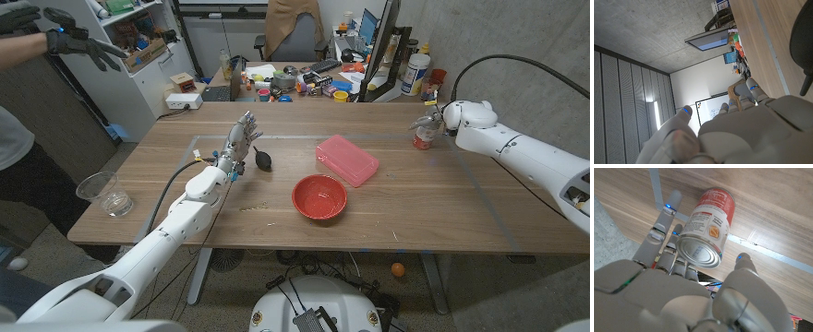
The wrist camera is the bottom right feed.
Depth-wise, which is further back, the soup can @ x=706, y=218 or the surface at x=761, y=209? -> The more distant is the surface at x=761, y=209.
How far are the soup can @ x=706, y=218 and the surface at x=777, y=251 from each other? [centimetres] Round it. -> I get 18 centimetres.
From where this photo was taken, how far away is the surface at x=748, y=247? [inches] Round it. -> That's 9 inches.
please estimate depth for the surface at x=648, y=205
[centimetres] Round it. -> Estimated at 24 centimetres.
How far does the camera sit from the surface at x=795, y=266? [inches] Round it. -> The surface at x=795, y=266 sits about 9 inches away.
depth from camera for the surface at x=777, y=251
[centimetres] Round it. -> 22 centimetres or so.
